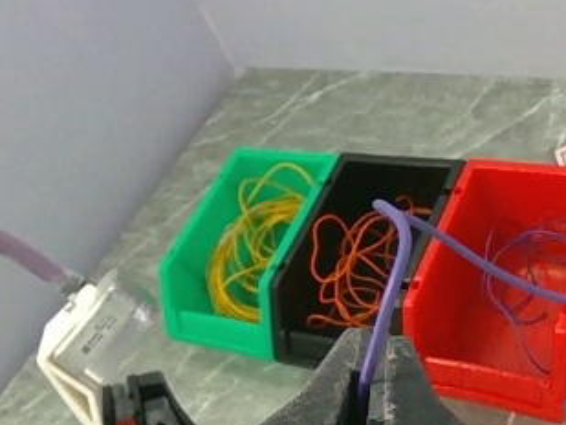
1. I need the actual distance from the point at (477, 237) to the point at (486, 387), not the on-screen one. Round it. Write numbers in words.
thirteen centimetres
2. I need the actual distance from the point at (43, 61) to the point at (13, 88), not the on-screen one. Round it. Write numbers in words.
four centimetres
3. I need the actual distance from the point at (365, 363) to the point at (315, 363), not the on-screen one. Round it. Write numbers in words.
fifty centimetres
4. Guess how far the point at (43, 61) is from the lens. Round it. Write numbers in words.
eighty-four centimetres
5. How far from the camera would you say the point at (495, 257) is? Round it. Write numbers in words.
sixty-two centimetres
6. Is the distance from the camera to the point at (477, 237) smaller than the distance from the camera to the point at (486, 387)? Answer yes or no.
no
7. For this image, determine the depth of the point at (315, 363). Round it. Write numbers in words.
sixty-two centimetres
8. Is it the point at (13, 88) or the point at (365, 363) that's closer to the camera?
the point at (365, 363)
